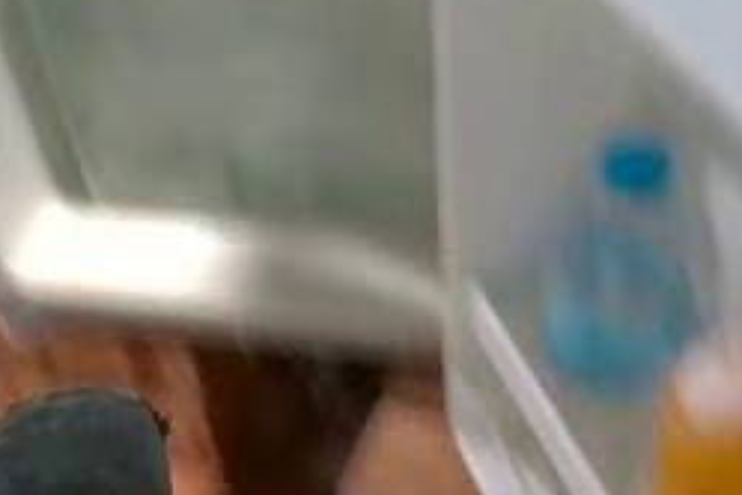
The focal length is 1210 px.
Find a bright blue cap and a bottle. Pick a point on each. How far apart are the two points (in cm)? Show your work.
Bright blue cap: pixel (636, 162), depth ≈ 49.1 cm
Bottle: pixel (618, 299), depth ≈ 52.6 cm
Offset across the image ≈ 5.4 cm
Depth offset = 52.6 − 49.1 = 3.5 cm
Total distance = √(offset across the image² + depth offset²) = √(5.4² + 3.5²) = 6.4 cm
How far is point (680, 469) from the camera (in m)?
0.471
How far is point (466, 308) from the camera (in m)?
0.599
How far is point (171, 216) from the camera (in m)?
0.881
